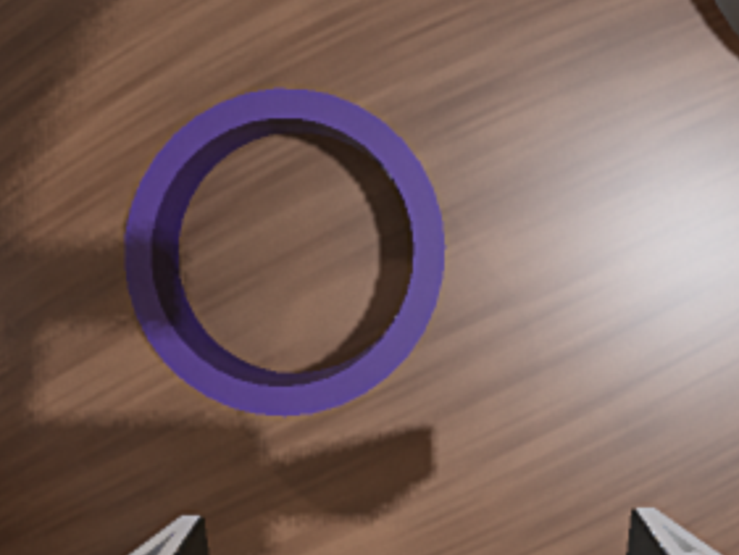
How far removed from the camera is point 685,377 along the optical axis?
21.2 centimetres

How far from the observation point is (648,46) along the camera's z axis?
210 mm

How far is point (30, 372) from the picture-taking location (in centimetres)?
22.9

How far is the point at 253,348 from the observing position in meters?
0.222

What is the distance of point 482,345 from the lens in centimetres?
21.7

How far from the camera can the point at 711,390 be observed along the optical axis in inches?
8.32

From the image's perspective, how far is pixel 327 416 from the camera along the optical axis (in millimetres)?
221

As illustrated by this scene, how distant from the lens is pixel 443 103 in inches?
8.49

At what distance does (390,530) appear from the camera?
8.69 inches
